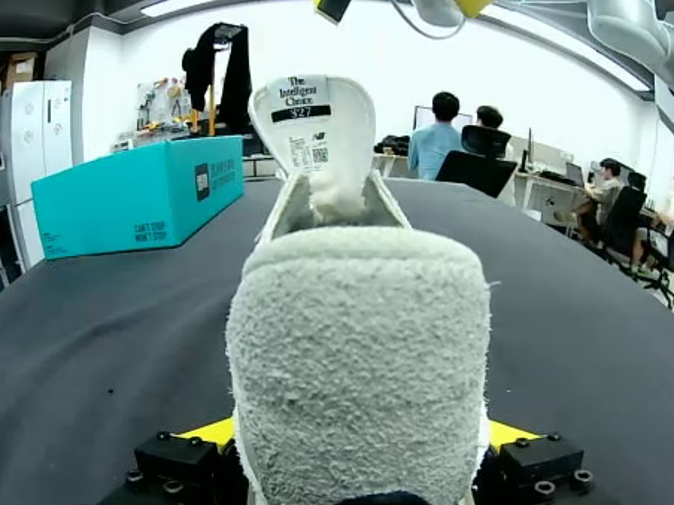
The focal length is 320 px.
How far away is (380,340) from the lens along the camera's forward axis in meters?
0.052

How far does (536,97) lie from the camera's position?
2749 mm

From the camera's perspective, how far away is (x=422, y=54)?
266.9cm

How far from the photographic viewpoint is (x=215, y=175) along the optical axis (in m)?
0.517

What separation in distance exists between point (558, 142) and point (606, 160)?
0.709m

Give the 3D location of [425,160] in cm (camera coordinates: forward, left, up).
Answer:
(193.8, -56.1, 61.5)

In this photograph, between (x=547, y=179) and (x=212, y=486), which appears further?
(x=547, y=179)

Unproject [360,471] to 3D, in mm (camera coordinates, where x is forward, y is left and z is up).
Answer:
(48, -4, -40)

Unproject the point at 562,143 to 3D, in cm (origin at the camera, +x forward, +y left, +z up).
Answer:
(289.1, -261.1, 142.2)

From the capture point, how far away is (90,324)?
8.34 inches

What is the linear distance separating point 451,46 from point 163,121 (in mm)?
3068

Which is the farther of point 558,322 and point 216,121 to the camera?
point 216,121

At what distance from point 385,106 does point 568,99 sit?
7.592 ft

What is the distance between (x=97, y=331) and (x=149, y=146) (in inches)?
9.25

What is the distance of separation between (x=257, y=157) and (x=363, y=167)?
8.500ft

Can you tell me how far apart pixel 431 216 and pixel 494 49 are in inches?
132.96

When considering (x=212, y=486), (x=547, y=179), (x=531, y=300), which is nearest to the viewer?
(x=212, y=486)

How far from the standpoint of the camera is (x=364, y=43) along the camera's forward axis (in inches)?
103.91

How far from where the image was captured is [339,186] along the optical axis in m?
0.157

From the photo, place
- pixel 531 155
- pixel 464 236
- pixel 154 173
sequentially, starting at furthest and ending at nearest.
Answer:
pixel 531 155 > pixel 464 236 > pixel 154 173

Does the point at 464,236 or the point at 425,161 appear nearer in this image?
the point at 464,236

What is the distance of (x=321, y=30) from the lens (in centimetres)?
258.5

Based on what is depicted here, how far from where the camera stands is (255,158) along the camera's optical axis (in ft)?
8.314
